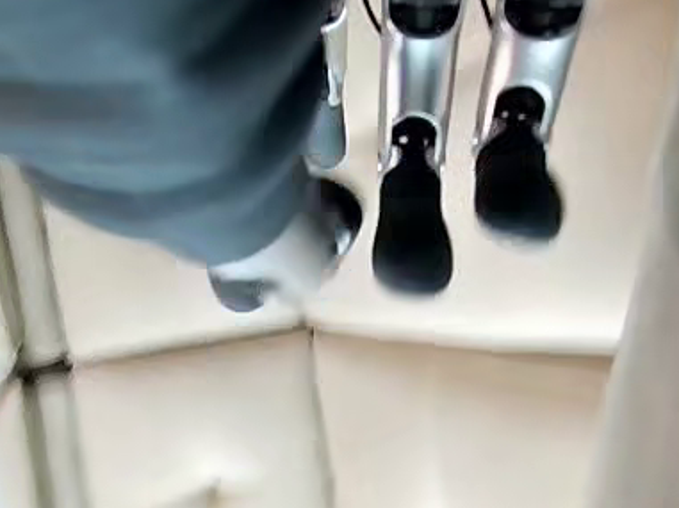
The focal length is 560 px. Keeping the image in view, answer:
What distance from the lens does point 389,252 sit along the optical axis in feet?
0.433

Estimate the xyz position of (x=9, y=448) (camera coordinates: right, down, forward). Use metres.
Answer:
(-0.473, 0.280, 0.769)

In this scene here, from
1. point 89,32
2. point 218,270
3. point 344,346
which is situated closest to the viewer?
point 89,32

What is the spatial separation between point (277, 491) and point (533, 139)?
30.94 inches

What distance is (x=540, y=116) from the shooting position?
147 millimetres

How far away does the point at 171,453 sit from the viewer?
797 millimetres

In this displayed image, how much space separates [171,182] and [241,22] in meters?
0.020

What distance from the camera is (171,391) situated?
2.626 feet

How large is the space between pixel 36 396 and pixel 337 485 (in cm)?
45.4

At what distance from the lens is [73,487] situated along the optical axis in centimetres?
79.0

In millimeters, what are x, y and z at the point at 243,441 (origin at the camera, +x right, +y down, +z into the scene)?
(-141, 277, 812)

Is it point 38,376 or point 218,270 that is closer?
point 218,270

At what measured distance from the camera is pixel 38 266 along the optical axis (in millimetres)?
795

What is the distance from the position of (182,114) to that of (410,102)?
0.102 m

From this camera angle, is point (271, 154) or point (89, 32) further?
point (271, 154)

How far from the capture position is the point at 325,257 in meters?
0.113

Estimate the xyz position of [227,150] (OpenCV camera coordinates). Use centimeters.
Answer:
(-1.3, -1.2, 6.6)

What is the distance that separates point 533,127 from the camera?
144 mm

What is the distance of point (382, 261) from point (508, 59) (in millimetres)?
58

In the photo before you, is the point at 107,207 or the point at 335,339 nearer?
the point at 107,207

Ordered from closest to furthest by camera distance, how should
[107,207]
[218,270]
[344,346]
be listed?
[107,207] < [218,270] < [344,346]

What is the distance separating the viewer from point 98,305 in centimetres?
79.4
